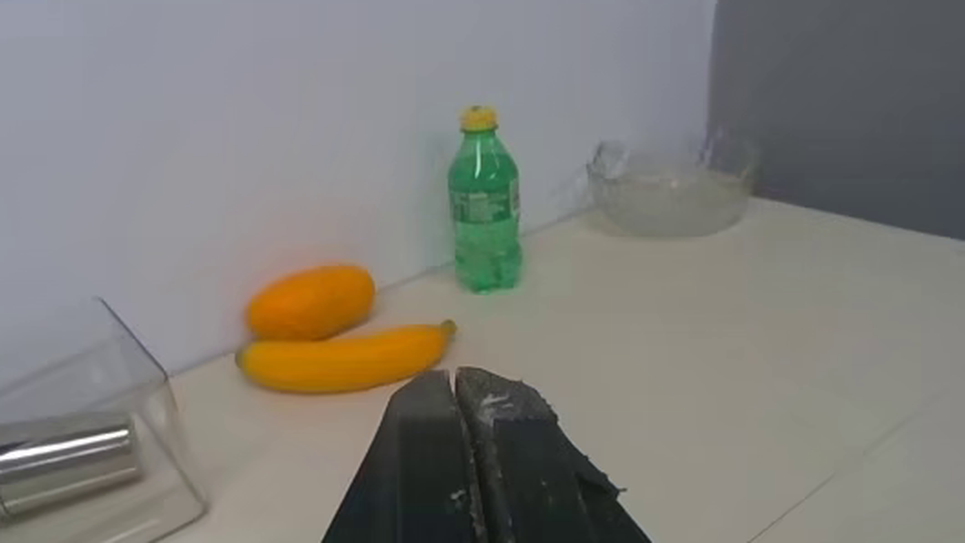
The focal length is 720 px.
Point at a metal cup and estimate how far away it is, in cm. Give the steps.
Pixel: (26, 469)
Opposite edges: (46, 420), (56, 503)
Span in the image = √((56 − 46)² + (503 − 420)²) = 84 px
True span ≈ 5.4 cm
Distance from the camera = focal length × true span / span in the image = 720 × 5.4 / 84 = 46.3 cm
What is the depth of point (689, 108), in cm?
81.9
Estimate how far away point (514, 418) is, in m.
0.077
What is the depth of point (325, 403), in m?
0.533
